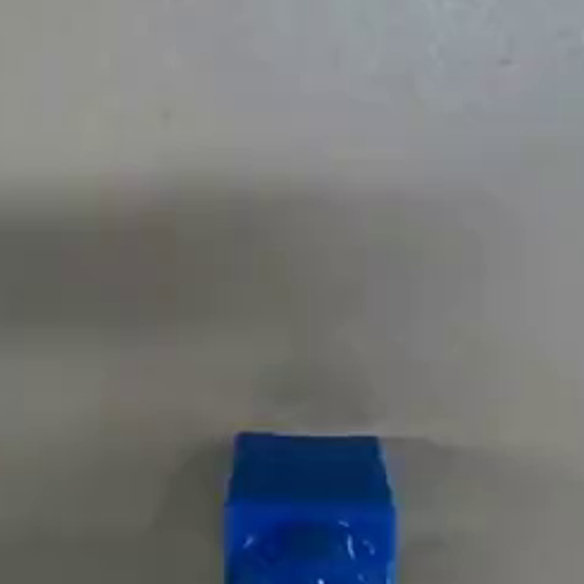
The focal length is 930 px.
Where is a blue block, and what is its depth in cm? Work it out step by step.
Pixel: (306, 563)
Edge pixels: (225, 566), (396, 566)
Apparent span = 396 − 225 = 171 px
Physical span ≈ 3.0 cm
Depth = focal length × physical span / apparent span = 930 × 3.0 / 171 = 16.3 cm
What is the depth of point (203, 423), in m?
0.198
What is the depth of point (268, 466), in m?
0.181
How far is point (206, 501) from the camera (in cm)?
20.2
